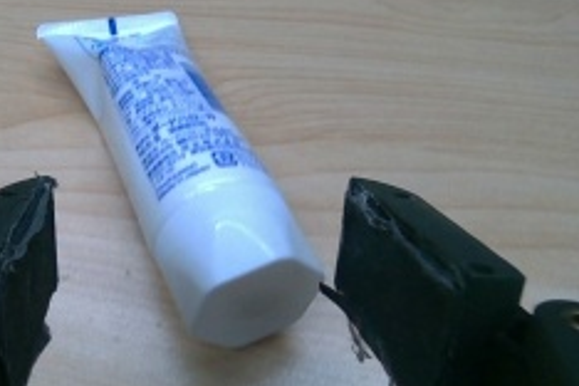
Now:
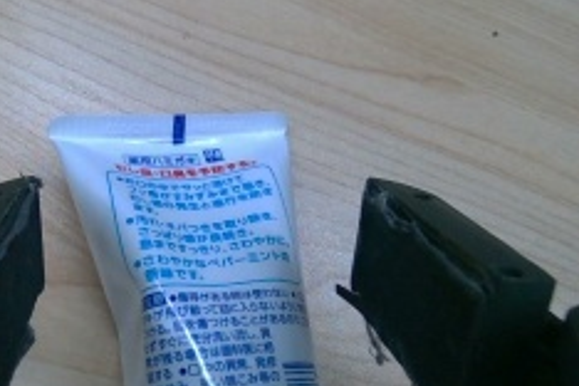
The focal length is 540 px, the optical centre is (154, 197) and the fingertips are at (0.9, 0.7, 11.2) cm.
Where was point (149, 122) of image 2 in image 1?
[95, 23]
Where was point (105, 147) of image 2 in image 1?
[72, 33]
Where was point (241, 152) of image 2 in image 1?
[151, 29]
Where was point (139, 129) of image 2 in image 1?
[91, 27]
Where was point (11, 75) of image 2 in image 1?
[12, 40]
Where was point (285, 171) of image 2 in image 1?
[183, 42]
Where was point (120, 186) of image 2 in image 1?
[92, 62]
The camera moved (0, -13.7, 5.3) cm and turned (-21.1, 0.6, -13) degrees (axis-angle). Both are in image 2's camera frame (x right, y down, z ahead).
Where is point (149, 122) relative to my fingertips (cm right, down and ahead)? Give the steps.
Match in image 1: (95, 23)
Lens distortion: small
With the camera's turn undone = (95, 23) rotated by (21.1, -0.6, 13) degrees = (151, -251)
Shift in y = -251 - 122 = -373 px
Pixels from centre = -251 - 197 = -448 px
Depth = (focal length * move down - pixels from centre * move ahead) / shift = (540 * (-13.7) - (-448) * 5.3) / (-373) = (-7398 - (-2374.4)) / (-373) = -5023.6 / (-373) = 13.5 cm
Right of the camera = (x - centre x) * depth / focal length = (149 - 154) * 13.5 / 540 = -0.1 cm
Down from the camera = (y - centre y) * depth / focal length = (122 - 197) * 13.5 / 540 = -1.9 cm
From the fingertips = (right, down, depth) - fingertips = (-0.1, -1.9, 13.5) - (0.9, 0.7, 11.2) = (-1.0, -2.6, 2.3) cm
Between the fingers? no
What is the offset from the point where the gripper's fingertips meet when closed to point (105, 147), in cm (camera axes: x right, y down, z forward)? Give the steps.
Match in image 1: (72, 33)
Lens distortion: small
With the camera's turn undone = (72, 33) rotated by (21.1, -0.6, 13) degrees = (121, -244)
Shift in y = -244 - 147 = -391 px
Pixels from centre = -244 - 197 = -441 px
Depth = (focal length * move down - pixels from centre * move ahead) / shift = (540 * (-13.7) - (-441) * 5.3) / (-391) = (-7398 - (-2337.3)) / (-391) = -5060.7 / (-391) = 12.9 cm
Right of the camera = (x - centre x) * depth / focal length = (105 - 154) * 12.9 / 540 = -1.2 cm
Down from the camera = (y - centre y) * depth / focal length = (147 - 197) * 12.9 / 540 = -1.2 cm
From the fingertips = (right, down, depth) - fingertips = (-1.2, -1.2, 12.9) - (0.9, 0.7, 11.2) = (-2.1, -1.9, 1.7) cm
Between the fingers? no
